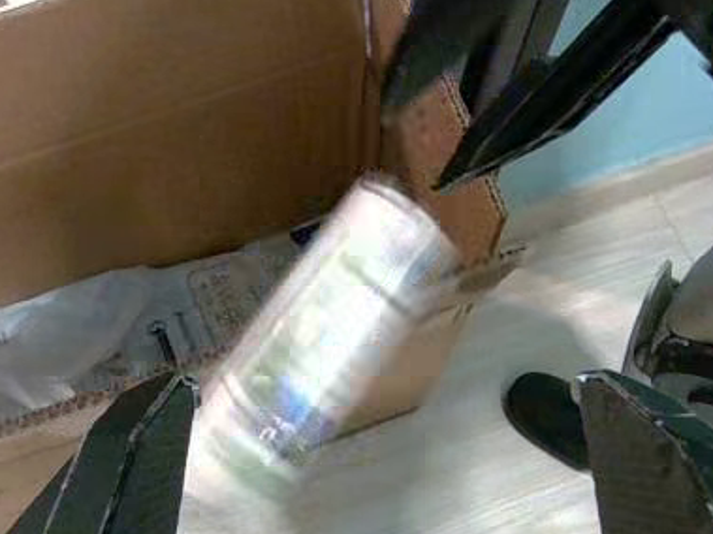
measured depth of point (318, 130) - 56.0 centimetres
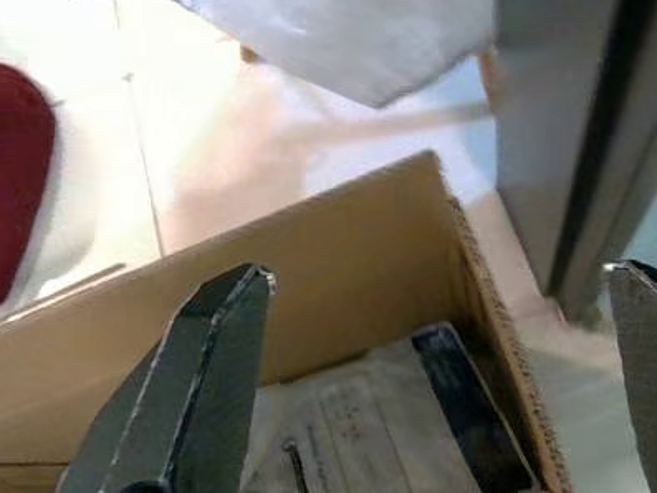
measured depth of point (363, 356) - 62.1 centimetres
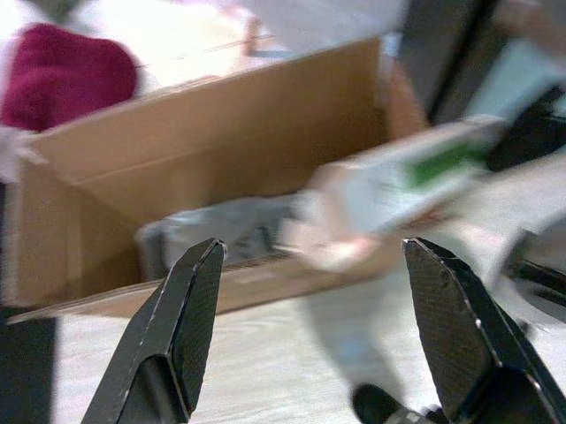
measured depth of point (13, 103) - 73.8 centimetres
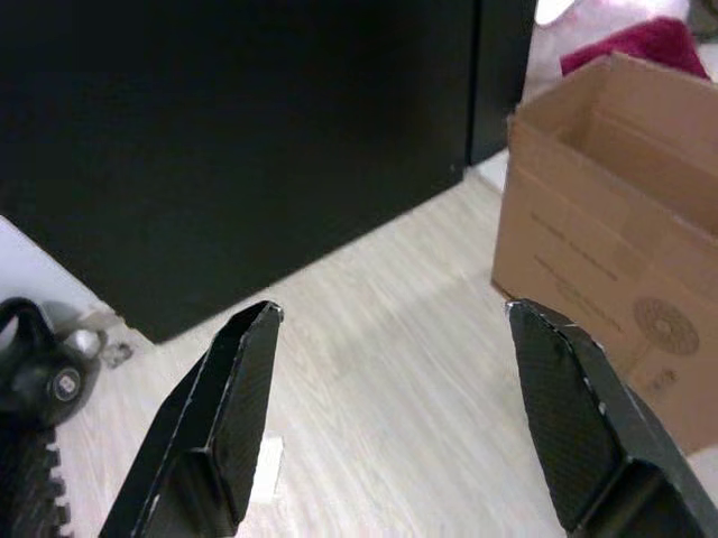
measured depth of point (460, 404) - 74.9 centimetres
